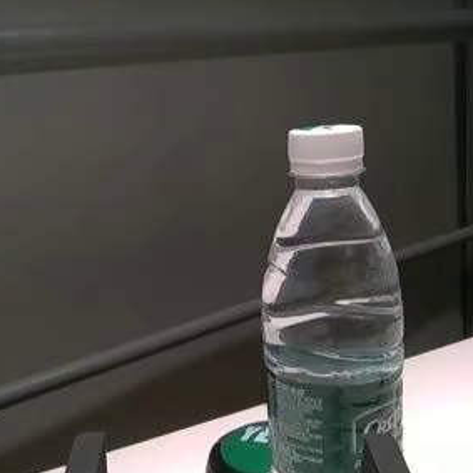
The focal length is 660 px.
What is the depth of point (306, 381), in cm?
28.9
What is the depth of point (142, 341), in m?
0.781
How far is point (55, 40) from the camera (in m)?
0.627
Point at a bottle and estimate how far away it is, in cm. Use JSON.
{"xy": [330, 291], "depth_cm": 27.7}
